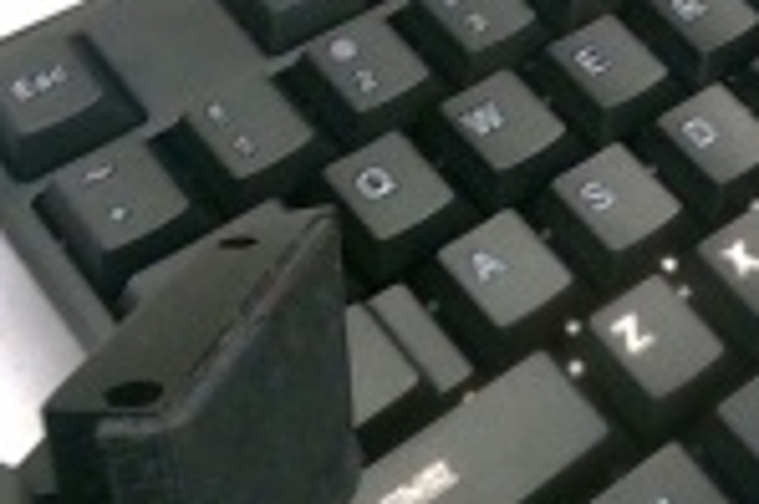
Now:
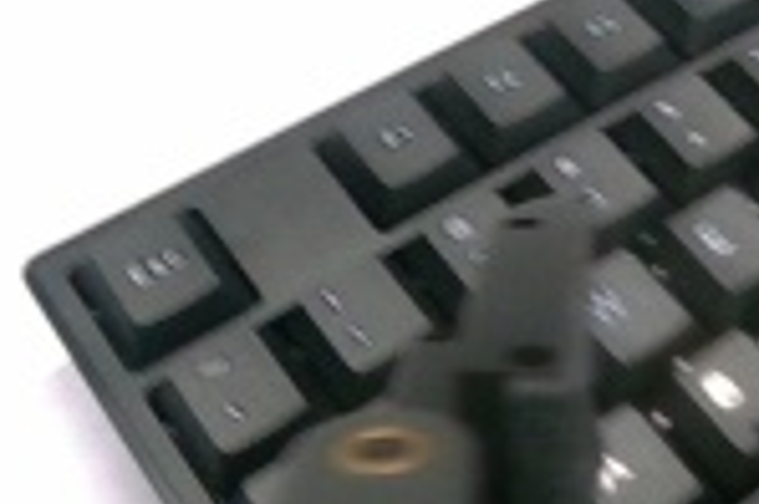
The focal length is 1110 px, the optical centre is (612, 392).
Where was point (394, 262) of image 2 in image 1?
[280, 82]
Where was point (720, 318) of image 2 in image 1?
[599, 135]
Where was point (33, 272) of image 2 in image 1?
out of view
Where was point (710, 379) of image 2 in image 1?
[588, 189]
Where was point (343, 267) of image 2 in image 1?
[230, 86]
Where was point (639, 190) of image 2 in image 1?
[520, 17]
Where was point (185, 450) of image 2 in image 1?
[70, 249]
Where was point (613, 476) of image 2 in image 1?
[490, 271]
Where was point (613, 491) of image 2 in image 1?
[490, 285]
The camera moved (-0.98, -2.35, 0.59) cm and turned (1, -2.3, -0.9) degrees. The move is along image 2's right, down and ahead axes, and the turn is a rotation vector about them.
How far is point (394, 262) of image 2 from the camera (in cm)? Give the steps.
Match in image 1: (280, 82)
Lens distortion: small
Corrected for the turn = (280, 82) rotated by (-1, 2.3, 0.9) degrees = (334, 101)
Shift in y = 101 - 262 = -161 px
Pixels from centre = 101 - 392 = -291 px
Depth = (focal length * move down - pixels from centre * move ahead) / shift = (1110 * (-2.35) - (-291) * 0.59) / (-161) = (-2608.5 - (-171.69)) / (-161) = -2436.81 / (-161) = 15.1 cm
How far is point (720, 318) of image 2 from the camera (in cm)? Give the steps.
Match in image 1: (599, 135)
Lens distortion: small
Corrected for the turn = (599, 135) rotated by (-1, 2.3, 0.9) degrees = (647, 155)
Shift in y = 155 - 318 = -163 px
Pixels from centre = 155 - 392 = -237 px
Depth = (focal length * move down - pixels from centre * move ahead) / shift = (1110 * (-2.35) - (-237) * 0.59) / (-163) = (-2608.5 - (-139.83)) / (-163) = -2468.67 / (-163) = 15.1 cm
